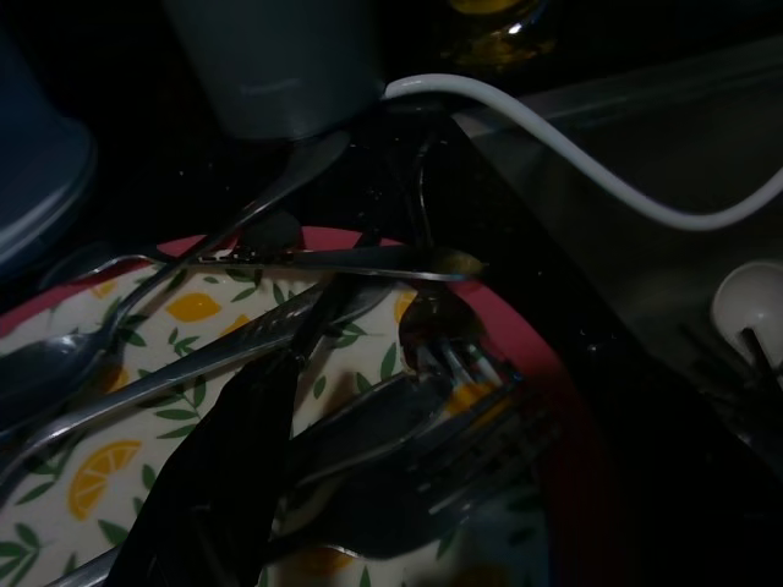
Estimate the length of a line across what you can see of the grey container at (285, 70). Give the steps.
Physical size ~ 10.2 cm
Edges: (195, 70), (381, 70)
Size in pixels = 381 - 195 = 186 px
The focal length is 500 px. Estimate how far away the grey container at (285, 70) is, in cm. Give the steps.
Depth = focal length * physical size / size in pixels = 500 * 10.2 / 186 = 27.4 cm
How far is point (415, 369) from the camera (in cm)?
12.5
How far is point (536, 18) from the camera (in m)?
0.326
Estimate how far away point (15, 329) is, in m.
0.174
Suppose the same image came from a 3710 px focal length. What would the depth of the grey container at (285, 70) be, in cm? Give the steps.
Depth = focal length * physical size / size in pixels = 3710 * 10.2 / 186 = 203.5 cm
